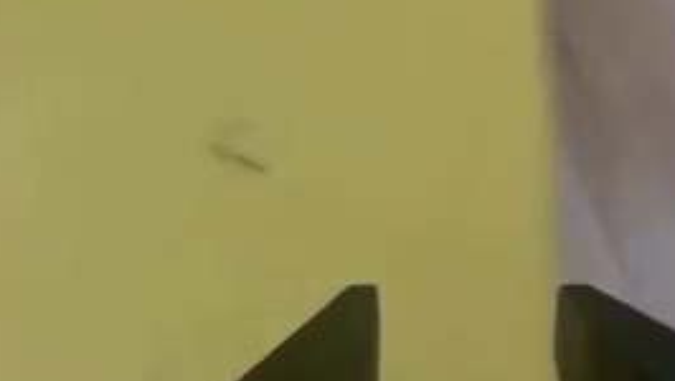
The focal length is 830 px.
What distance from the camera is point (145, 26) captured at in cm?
22.0

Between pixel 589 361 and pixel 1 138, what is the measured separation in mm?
174

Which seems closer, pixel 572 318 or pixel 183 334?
pixel 572 318

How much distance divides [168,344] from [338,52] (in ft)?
0.270

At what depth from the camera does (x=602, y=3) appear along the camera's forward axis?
20.1 centimetres

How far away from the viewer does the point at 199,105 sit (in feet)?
0.692

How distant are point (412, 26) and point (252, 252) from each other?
70 mm

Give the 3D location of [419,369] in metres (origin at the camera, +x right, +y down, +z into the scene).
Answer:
(0.019, 0.040, 0.183)

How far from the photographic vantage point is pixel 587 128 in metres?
0.193

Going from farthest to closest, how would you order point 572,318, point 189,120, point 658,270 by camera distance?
point 189,120, point 658,270, point 572,318

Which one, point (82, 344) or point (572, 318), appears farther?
point (82, 344)

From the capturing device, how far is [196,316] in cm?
19.4

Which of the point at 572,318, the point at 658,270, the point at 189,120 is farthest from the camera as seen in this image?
the point at 189,120

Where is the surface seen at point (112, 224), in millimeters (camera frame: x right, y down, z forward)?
(-55, 8, 205)

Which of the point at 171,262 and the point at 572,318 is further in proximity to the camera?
the point at 171,262

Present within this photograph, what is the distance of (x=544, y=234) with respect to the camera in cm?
18.8

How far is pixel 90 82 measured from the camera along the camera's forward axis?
218 millimetres

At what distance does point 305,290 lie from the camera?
0.633 ft

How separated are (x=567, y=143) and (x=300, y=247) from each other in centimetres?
6.8

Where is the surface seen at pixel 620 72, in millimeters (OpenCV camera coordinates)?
(69, -29, 195)

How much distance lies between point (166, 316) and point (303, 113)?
0.193ft

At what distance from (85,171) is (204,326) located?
5.2 centimetres

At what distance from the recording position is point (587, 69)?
19.7 cm
